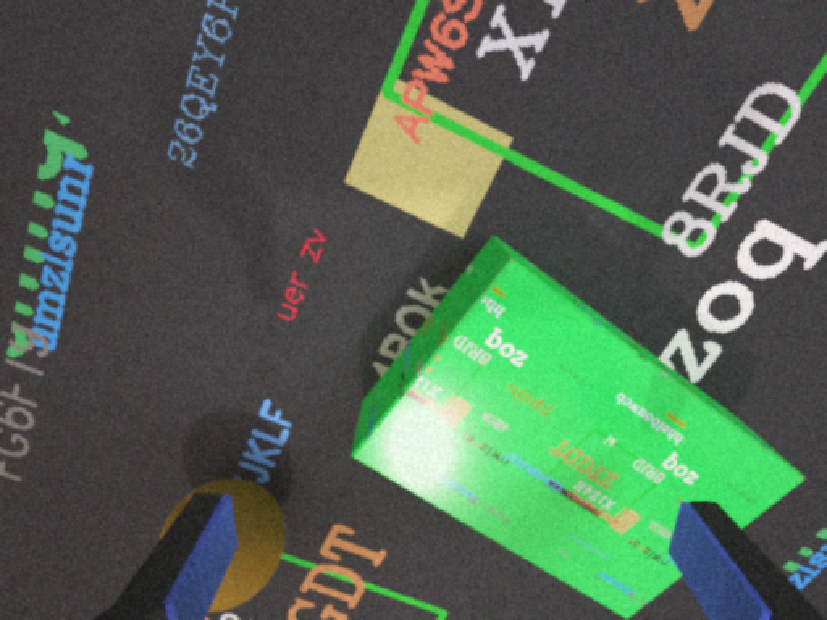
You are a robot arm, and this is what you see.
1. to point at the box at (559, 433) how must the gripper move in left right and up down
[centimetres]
Right: 3.0 cm, up: 0.8 cm
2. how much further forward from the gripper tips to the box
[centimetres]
2.3 cm
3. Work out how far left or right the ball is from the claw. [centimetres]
Left: 5.9 cm
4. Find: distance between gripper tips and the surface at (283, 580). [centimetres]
12.0 cm
